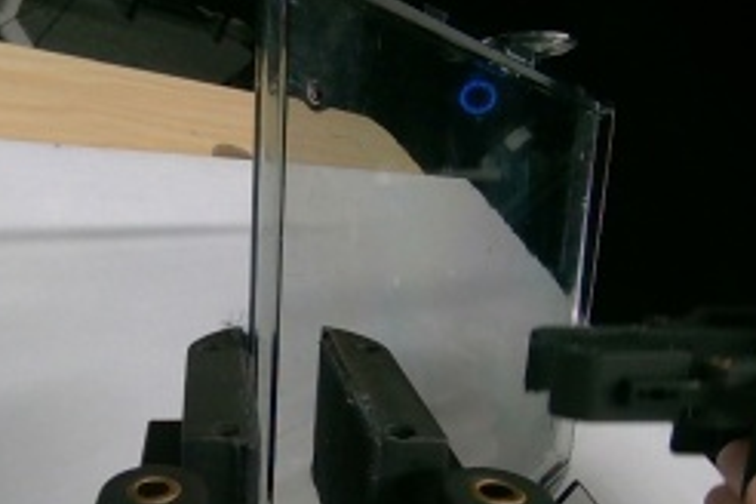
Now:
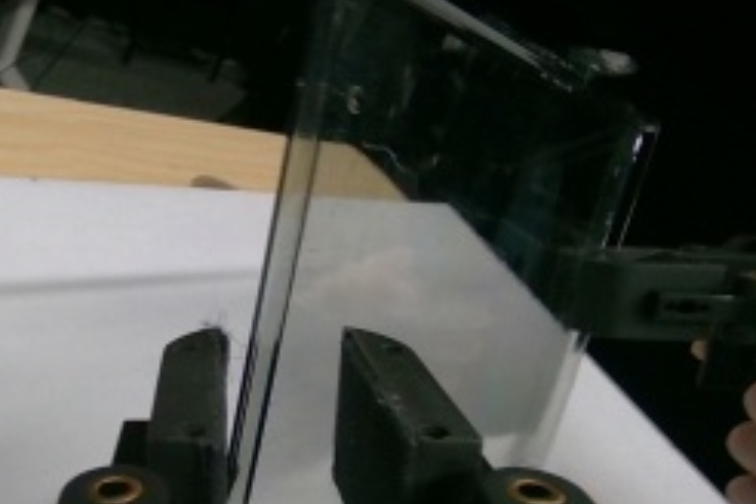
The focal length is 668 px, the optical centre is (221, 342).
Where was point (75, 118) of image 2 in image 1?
[92, 79]
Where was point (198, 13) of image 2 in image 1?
out of view
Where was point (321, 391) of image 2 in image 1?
hidden
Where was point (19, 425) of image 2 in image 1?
[45, 410]
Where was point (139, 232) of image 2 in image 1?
[162, 203]
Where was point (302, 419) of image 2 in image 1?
hidden
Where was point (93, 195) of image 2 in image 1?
[115, 163]
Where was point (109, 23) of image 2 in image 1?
out of view
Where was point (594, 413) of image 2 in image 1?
hidden
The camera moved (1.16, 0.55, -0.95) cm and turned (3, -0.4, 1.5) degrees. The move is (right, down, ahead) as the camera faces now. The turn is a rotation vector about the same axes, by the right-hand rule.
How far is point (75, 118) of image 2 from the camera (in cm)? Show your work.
In image 1: (92, 79)
Lens distortion: small
With the camera's turn undone = (92, 79) rotated by (-3, 0.4, -1.5) degrees = (93, 122)
Parallax in x = 93 - 75 = 18 px
Pixels from centre = 93 - 221 = -128 px
Depth = (focal length * move right - pixels from centre * move ahead) / parallax = (668 * 1.16 - (-128) * (-0.95)) / 18 = (774.88 - 121.6) / 18 = 653.28 / 18 = 36.3 cm
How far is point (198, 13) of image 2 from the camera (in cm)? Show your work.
In image 1: out of view, so can't triangulate
Depth by eye ~ 230.3 cm
